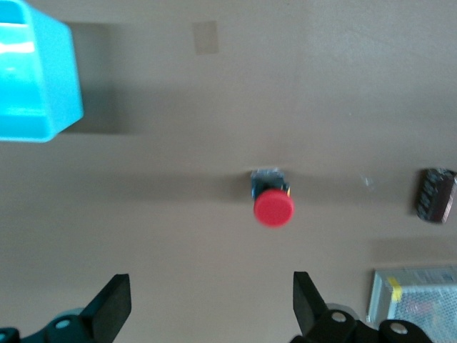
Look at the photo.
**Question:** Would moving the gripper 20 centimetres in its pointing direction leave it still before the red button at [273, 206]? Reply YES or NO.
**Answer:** NO

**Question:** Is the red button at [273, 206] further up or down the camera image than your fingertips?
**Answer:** up

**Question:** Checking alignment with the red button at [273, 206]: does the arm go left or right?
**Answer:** right

